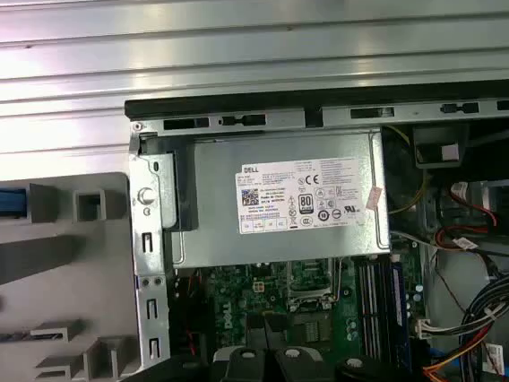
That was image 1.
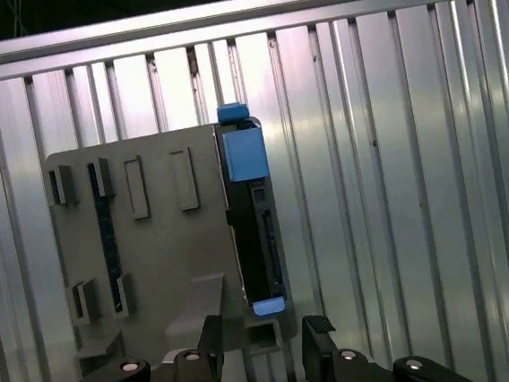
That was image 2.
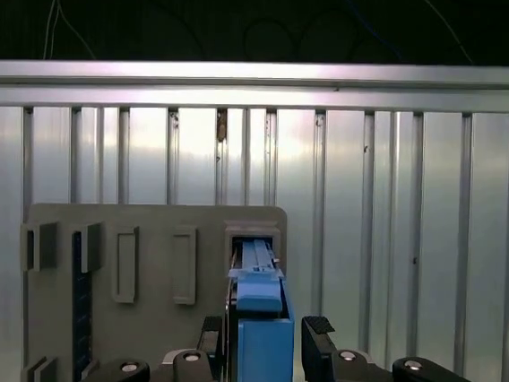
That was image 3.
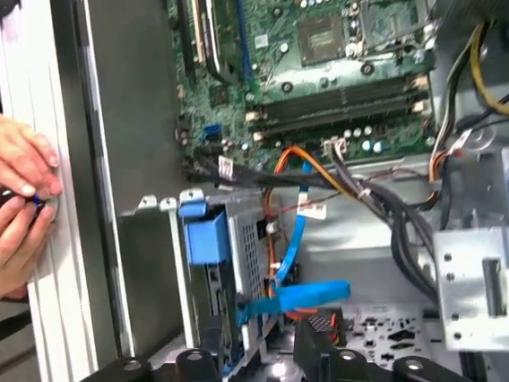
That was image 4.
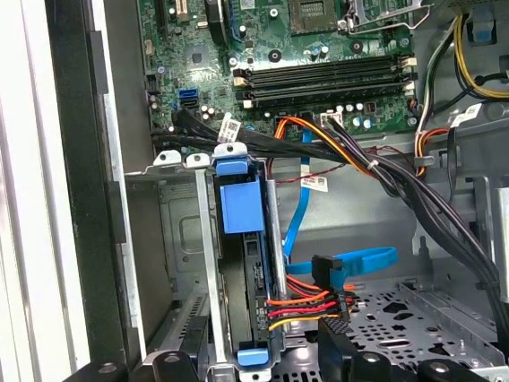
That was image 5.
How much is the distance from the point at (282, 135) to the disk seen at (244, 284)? About 13.9 centimetres.
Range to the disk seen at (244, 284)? About 19.6 centimetres.
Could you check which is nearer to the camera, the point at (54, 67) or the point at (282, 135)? The point at (54, 67).
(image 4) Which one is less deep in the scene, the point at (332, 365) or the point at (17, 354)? The point at (332, 365).
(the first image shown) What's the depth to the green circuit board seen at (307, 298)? About 35.4 centimetres.
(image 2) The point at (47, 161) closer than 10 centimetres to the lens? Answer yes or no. No.
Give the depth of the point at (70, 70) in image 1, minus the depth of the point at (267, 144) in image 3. 8.1 centimetres.
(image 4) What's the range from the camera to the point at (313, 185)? About 29.7 centimetres.
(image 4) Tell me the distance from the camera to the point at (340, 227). About 35.8 centimetres.
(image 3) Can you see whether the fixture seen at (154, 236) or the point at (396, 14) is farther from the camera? The point at (396, 14).
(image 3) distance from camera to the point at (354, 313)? About 29.5 centimetres.
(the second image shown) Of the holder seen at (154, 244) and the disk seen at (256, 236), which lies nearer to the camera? The disk.
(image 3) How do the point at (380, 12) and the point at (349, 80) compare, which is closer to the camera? The point at (349, 80).
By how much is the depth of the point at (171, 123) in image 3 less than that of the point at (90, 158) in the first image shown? 8.0 centimetres.
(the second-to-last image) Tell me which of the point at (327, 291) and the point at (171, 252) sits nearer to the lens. The point at (327, 291).
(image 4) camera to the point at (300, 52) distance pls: About 34.4 centimetres.
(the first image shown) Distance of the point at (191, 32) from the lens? About 38.5 centimetres.
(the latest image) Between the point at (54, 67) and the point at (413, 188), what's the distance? About 23.5 centimetres.
